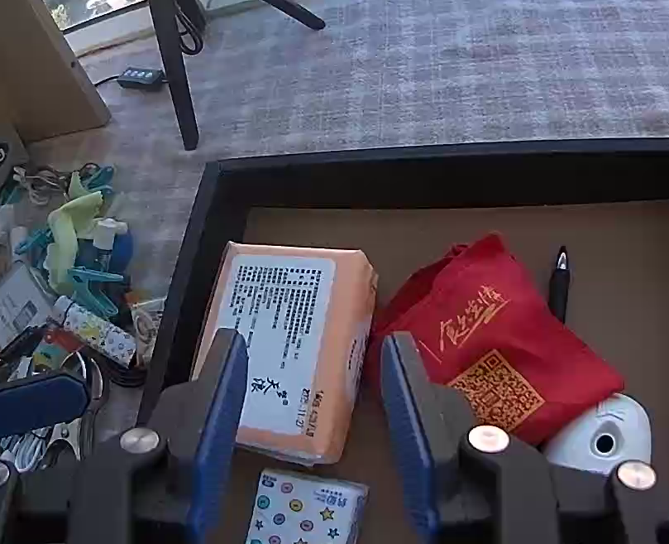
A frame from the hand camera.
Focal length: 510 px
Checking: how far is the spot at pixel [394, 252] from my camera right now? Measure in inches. 12.5 inches
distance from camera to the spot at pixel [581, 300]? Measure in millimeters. 270 millimeters
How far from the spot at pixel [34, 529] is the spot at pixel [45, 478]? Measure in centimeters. 1.0 centimeters
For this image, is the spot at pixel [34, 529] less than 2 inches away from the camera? no
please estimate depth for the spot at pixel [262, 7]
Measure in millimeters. 473 millimeters
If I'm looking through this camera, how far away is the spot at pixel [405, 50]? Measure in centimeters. 38.9 centimeters
